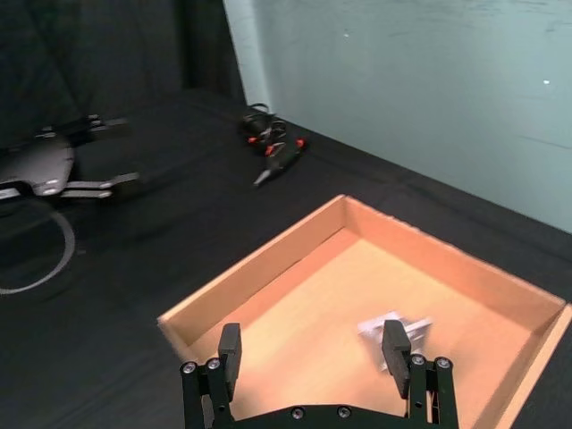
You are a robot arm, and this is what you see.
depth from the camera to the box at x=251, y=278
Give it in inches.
11.8 in

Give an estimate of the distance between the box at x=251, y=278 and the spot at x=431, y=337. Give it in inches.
5.8 in

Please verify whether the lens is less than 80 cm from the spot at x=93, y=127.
yep

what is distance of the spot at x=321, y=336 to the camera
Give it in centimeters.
27.3 cm

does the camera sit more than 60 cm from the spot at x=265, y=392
nope

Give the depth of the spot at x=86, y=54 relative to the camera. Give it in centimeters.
74.2 cm

